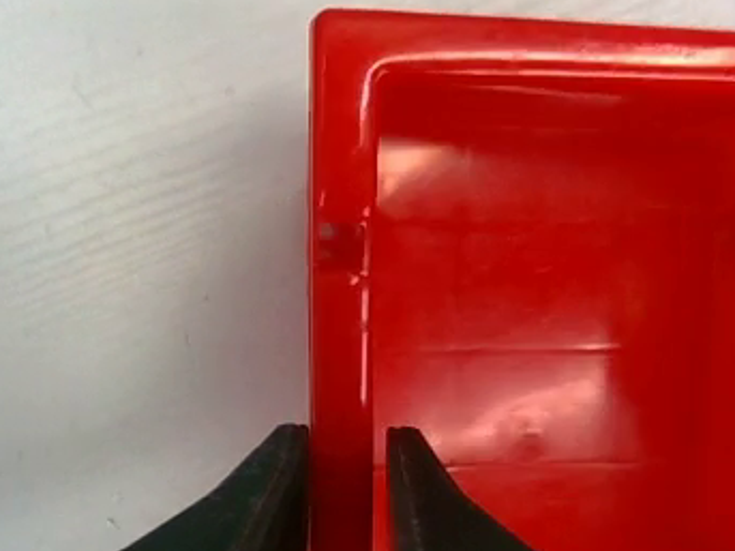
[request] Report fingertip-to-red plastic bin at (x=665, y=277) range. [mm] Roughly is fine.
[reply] 104
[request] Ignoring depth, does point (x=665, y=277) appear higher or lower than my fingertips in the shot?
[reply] higher
